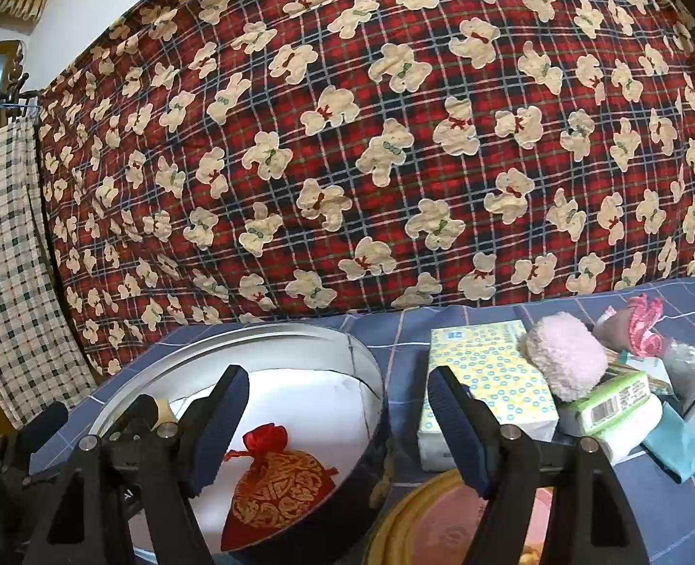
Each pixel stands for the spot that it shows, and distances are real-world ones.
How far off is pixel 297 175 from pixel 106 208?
44.1cm

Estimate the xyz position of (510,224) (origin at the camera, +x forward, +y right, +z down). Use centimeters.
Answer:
(35.0, 21.6, -7.8)

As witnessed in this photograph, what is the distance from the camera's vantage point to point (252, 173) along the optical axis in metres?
0.378

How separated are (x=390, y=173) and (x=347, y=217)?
0.265 ft

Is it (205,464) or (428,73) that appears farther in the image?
(428,73)

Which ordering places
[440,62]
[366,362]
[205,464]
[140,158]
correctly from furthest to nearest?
[140,158] → [440,62] → [366,362] → [205,464]

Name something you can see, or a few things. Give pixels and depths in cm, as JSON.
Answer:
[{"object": "fluffy pink puff", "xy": [563, 360], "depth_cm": 16.1}]

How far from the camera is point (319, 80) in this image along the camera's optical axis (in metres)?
0.317

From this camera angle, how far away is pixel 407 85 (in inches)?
11.79

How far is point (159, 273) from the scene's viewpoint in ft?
1.747

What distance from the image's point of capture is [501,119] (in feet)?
0.977

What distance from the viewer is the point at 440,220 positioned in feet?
1.197

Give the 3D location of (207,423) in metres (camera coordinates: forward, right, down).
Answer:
(0.073, -0.040, 0.041)

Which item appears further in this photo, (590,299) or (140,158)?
(140,158)

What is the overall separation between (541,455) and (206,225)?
484mm

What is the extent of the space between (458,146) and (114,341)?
902mm

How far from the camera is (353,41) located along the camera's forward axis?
0.953ft

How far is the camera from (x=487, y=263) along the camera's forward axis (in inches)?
14.94
